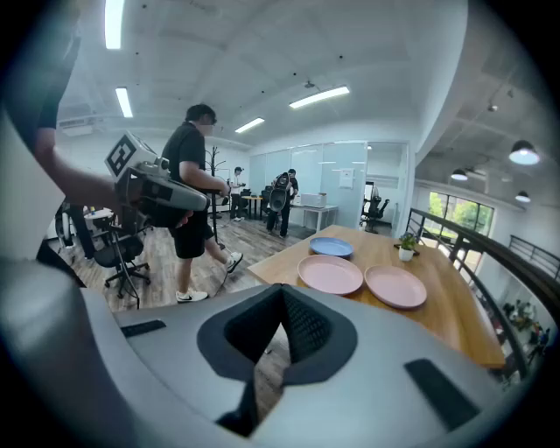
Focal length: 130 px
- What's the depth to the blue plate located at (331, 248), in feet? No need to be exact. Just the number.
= 2
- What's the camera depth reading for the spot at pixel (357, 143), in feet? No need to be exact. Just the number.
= 8
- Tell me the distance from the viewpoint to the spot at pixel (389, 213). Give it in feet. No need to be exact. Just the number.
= 14
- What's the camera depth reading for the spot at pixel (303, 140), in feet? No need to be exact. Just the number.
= 11
